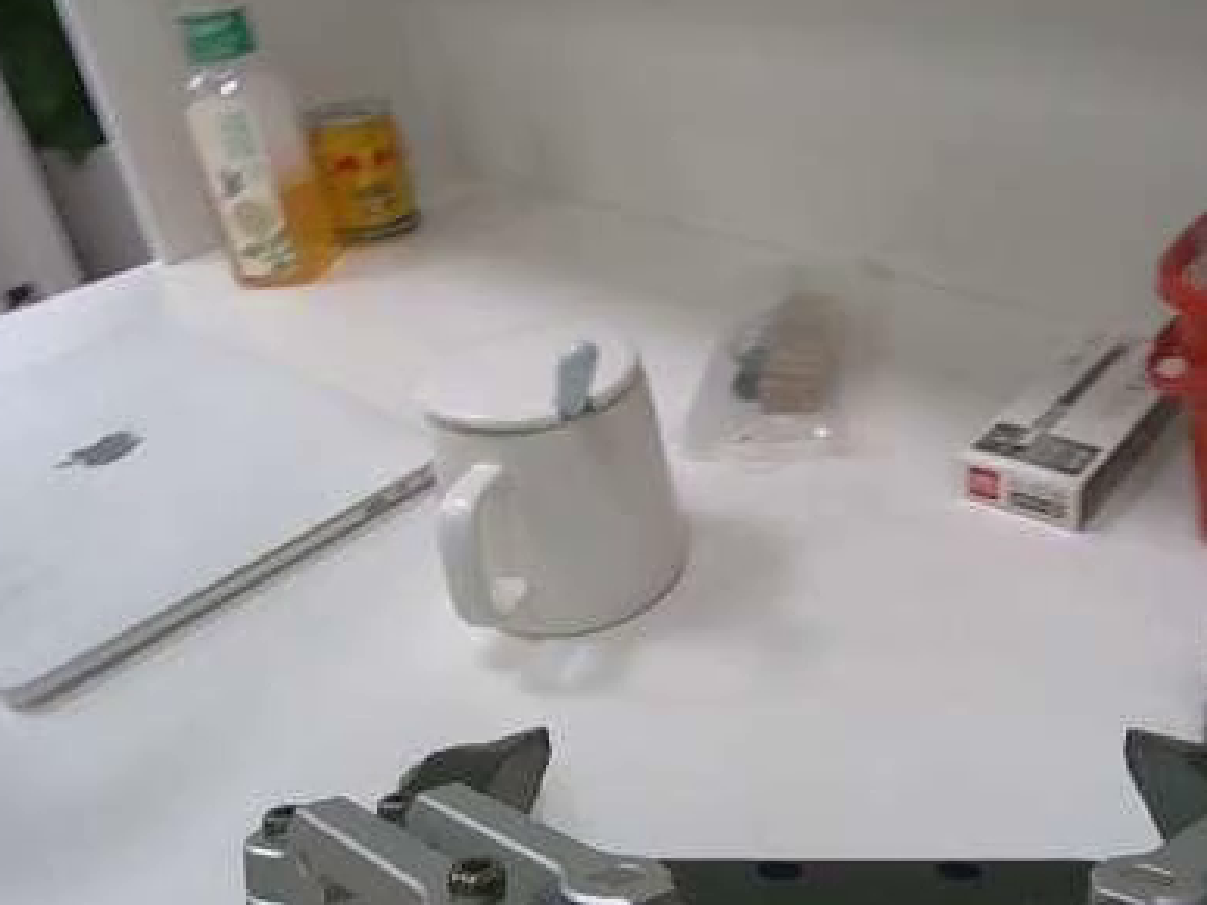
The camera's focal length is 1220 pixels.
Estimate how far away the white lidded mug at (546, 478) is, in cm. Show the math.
Physical size ≈ 11.8 cm
Endpoints: (507, 341), (590, 632)
Apparent size = √((590 - 507)² + (632 - 341)²) = 303 px
Distance from the camera = focal length × physical size / apparent size = 1220 × 11.8 / 303 = 47.5 cm
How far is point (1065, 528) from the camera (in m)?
0.51
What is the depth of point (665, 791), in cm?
40.1
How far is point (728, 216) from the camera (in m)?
0.81
